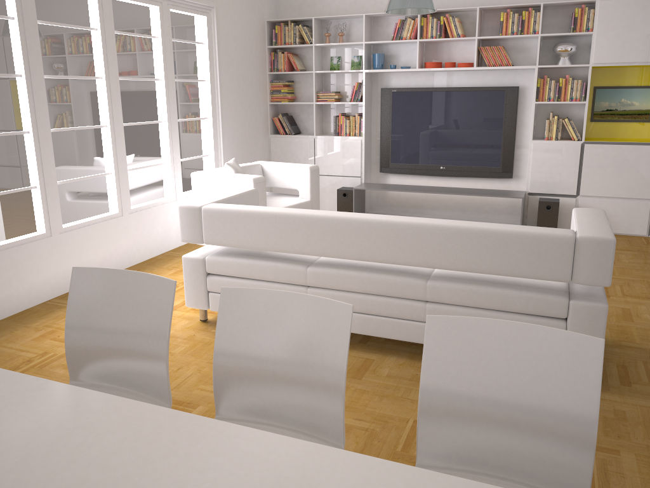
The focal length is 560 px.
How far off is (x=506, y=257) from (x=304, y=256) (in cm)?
130

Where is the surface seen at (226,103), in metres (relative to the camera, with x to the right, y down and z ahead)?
(-1.15, -1.51, 6.58)

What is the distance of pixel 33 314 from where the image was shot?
4.14 m

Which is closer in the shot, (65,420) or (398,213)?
(65,420)

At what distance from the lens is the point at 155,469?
1.30m

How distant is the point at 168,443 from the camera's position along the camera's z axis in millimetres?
1397

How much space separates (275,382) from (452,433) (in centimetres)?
58

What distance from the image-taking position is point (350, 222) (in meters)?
3.30

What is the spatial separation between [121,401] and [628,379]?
2.77m

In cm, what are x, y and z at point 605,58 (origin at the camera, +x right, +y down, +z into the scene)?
(295, -183, 592)

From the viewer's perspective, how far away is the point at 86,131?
4.70 metres

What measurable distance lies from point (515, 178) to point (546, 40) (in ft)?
5.26

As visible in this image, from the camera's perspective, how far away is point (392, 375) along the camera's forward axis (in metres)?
3.20

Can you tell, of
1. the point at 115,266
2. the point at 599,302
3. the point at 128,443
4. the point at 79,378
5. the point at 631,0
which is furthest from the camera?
the point at 631,0

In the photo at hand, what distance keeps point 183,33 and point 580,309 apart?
4.69m

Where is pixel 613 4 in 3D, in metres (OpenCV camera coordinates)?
(2.97, -2.34, 5.79)

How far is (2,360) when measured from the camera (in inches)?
135

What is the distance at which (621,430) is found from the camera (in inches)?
105

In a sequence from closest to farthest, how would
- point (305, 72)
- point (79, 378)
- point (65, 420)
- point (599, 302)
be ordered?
point (65, 420), point (79, 378), point (599, 302), point (305, 72)

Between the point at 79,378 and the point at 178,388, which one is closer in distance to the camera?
the point at 79,378

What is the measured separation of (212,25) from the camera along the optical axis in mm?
6166

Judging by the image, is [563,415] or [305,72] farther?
[305,72]

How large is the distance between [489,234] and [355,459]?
1.94 metres
